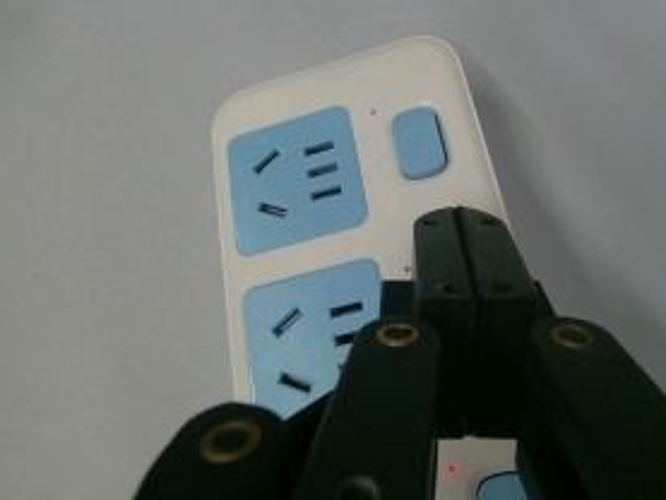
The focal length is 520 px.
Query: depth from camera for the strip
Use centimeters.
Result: 12.8 cm
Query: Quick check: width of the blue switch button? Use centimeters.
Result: 1.1 cm
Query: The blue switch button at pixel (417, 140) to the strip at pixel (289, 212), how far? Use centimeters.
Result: 3.6 cm
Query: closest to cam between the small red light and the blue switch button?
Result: the small red light
